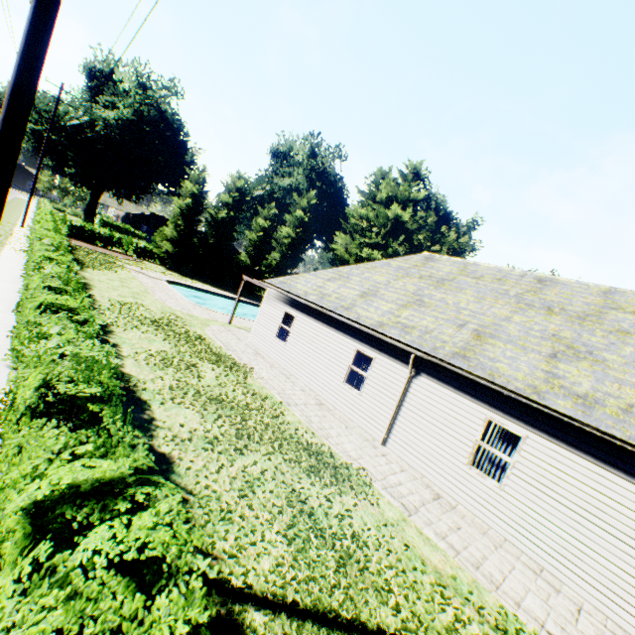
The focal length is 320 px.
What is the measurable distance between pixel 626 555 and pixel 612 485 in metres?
1.27

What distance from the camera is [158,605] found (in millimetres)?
2299

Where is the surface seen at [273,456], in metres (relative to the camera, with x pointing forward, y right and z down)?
(7.61, -1.06, 3.34)

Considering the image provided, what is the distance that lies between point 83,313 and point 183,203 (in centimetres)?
3295

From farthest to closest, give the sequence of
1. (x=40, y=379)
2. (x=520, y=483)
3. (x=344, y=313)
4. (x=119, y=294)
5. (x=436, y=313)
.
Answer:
(x=119, y=294), (x=344, y=313), (x=436, y=313), (x=520, y=483), (x=40, y=379)

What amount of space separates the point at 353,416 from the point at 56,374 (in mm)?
9174

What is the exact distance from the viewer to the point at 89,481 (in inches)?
116

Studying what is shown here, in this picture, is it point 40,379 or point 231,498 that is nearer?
point 40,379

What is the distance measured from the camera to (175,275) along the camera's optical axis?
3325 cm

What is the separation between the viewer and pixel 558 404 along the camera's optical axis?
758 centimetres

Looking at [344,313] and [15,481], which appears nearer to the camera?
[15,481]

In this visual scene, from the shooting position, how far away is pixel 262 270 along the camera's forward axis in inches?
1746

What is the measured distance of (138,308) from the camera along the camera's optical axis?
15742 mm

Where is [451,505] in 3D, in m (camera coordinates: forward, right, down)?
(8.48, 3.59, 5.02)

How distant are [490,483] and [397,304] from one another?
676 centimetres

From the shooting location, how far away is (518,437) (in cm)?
841

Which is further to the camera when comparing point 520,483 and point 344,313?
point 344,313

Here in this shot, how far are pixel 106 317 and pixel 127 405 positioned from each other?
698 centimetres

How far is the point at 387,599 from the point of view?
4.88 metres

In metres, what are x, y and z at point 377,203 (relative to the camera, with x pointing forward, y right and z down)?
(45.66, 8.63, -16.34)

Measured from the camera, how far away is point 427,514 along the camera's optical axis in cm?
764

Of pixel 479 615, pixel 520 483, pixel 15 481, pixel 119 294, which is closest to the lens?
pixel 15 481

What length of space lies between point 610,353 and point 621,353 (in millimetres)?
246
